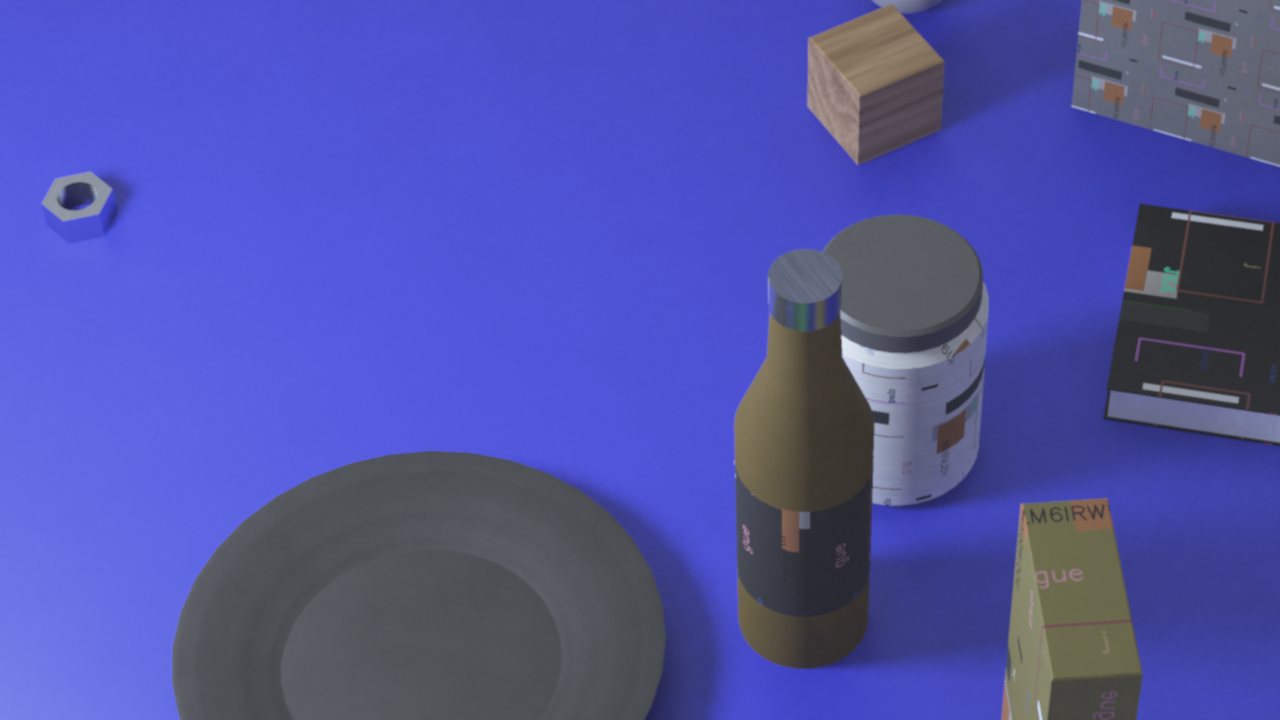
depth at the bottle:
1.3 m
nearest pick (the jar, the nut):
the jar
camera depth of the cube at x=875, y=84:
1.6 m
